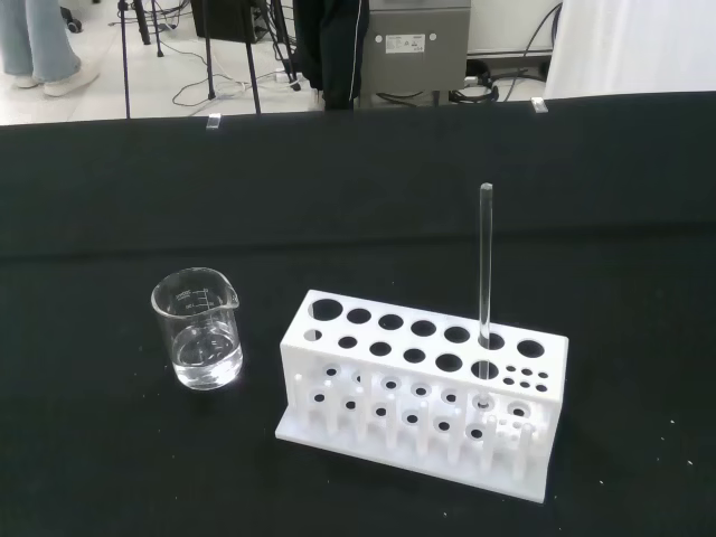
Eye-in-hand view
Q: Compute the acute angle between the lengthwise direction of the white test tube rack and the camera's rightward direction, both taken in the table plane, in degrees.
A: 17°
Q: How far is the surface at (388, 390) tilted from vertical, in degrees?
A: 3°
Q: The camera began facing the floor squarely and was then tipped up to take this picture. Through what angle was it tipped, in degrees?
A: 50°
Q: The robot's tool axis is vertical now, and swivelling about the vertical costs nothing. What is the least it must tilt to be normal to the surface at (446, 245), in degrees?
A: 0°
